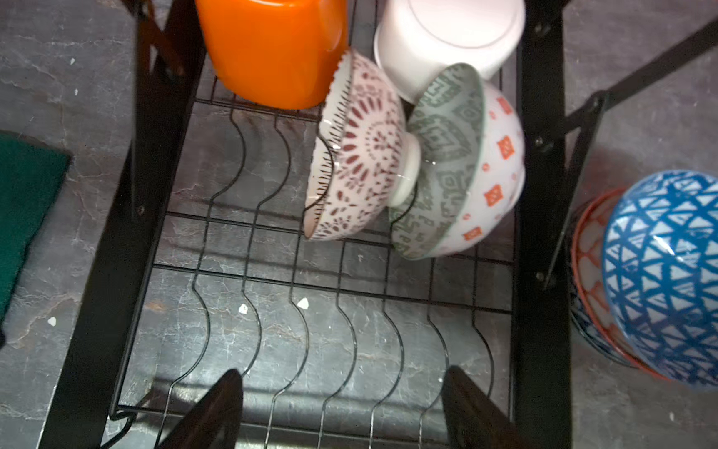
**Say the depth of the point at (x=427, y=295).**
About 244 mm from the camera.

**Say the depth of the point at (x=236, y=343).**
About 216 mm from the camera.

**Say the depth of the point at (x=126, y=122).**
About 233 mm from the camera.

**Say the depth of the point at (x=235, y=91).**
About 218 mm from the camera.

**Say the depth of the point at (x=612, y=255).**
About 165 mm from the camera.

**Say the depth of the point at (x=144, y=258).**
About 186 mm from the camera.

